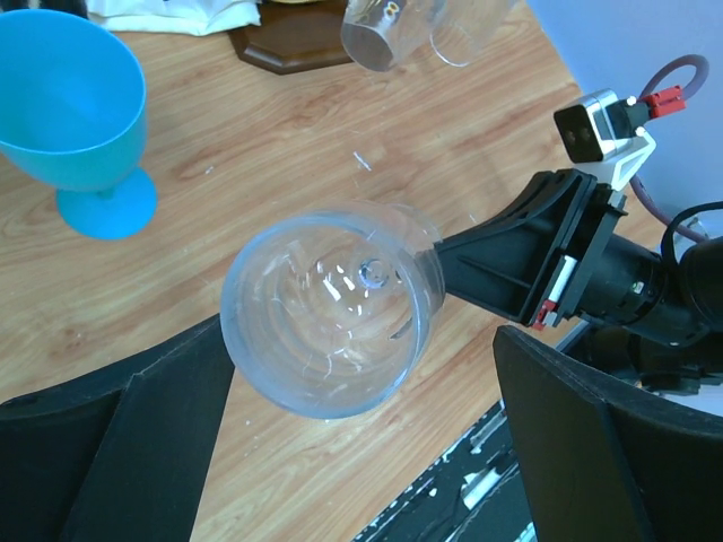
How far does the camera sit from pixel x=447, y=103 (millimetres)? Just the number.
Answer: 532
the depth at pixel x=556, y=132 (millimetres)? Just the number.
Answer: 592
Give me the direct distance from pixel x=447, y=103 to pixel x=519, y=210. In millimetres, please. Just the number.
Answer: 293
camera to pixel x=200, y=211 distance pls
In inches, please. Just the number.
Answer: 15.7
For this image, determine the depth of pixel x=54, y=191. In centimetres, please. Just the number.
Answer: 35.8
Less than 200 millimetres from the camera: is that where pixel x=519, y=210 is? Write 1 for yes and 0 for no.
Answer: 0
